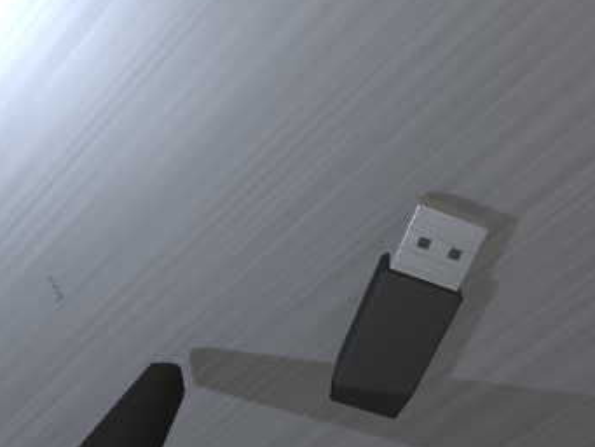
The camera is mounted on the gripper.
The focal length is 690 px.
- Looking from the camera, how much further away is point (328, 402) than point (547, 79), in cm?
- 2.9 cm
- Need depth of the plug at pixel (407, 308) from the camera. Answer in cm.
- 11.0 cm
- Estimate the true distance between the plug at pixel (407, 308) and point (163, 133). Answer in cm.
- 4.7 cm
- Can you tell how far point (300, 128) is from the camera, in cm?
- 10.7 cm
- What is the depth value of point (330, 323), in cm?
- 12.1 cm
